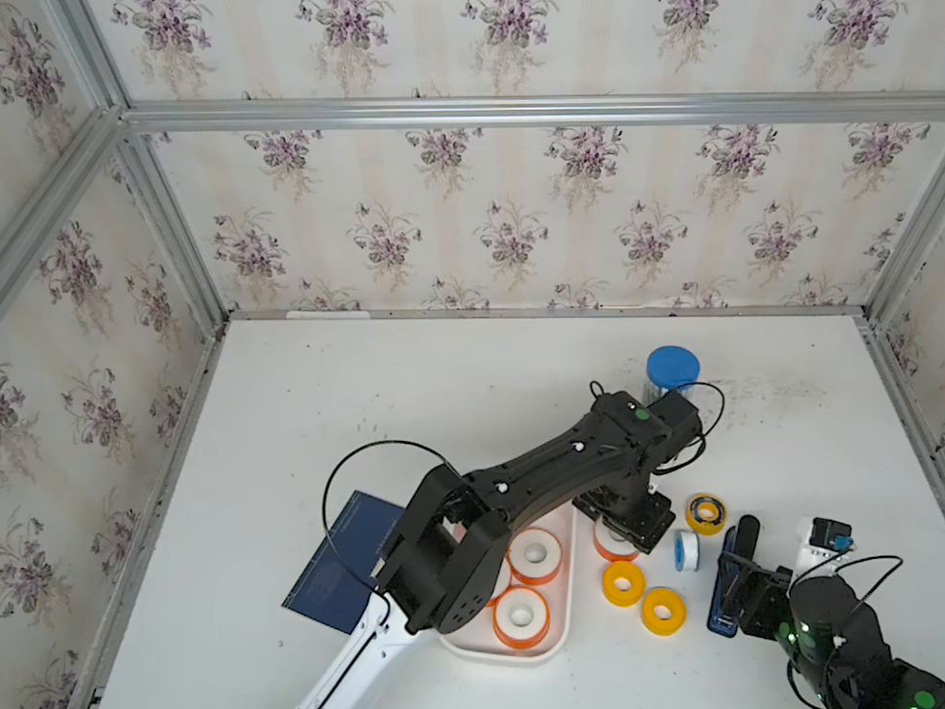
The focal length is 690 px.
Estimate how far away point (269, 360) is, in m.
1.21
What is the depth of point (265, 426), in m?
1.08
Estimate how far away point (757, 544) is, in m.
0.94
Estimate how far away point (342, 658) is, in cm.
63.1
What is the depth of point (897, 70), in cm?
95.9
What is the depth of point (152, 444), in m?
1.08
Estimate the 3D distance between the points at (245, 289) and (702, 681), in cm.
96.5
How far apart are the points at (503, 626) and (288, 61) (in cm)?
79.5
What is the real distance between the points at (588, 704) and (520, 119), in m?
0.77
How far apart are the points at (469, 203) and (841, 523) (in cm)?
71.9
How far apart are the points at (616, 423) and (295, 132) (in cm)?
66.3
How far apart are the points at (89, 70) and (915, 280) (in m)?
1.28
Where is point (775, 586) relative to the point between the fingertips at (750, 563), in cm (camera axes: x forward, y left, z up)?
-11.0, 1.0, 0.5
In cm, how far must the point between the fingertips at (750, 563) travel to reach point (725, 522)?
13.5
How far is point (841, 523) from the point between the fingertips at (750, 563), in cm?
14.6
